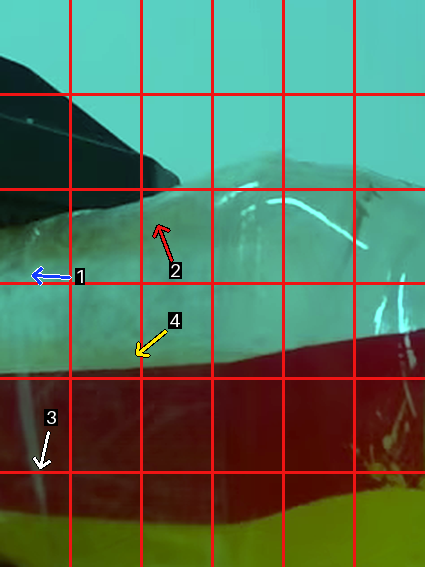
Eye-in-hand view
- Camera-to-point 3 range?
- Roughly 2.5 inches
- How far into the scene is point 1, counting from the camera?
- Roughly 2.6 inches
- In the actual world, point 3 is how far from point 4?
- Roughly 0.5 inches
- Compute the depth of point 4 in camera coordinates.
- Roughly 2.4 inches
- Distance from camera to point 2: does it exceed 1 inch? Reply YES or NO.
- YES
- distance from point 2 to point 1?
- Roughly 0.5 inches
